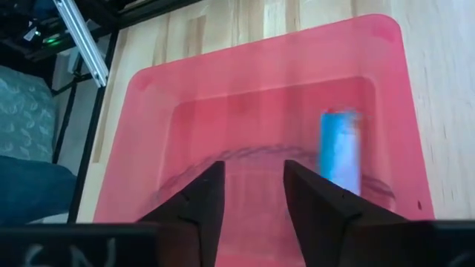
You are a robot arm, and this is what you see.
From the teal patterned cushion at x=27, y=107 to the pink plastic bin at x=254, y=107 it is 219.6cm.
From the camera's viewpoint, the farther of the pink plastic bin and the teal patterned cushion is the teal patterned cushion.
